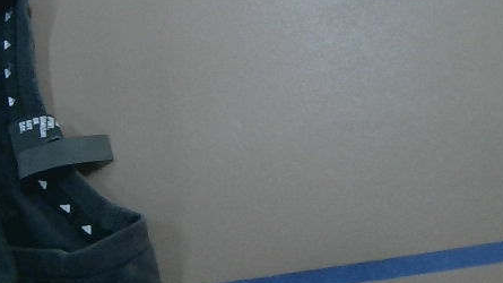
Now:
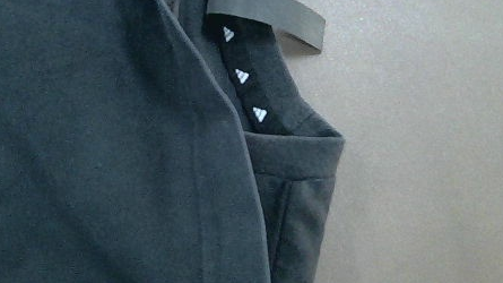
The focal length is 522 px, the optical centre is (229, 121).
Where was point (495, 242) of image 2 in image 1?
out of view
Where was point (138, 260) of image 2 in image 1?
out of view
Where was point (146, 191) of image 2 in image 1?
out of view
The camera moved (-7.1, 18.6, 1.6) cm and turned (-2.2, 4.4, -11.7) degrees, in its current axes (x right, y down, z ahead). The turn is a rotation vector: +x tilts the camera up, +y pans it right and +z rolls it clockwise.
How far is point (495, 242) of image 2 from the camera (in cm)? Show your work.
Match in image 1: out of view, so can't triangulate
Depth ~ 20.5 cm
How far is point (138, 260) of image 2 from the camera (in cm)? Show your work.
Match in image 1: out of view, so can't triangulate
Depth ~ 18.3 cm
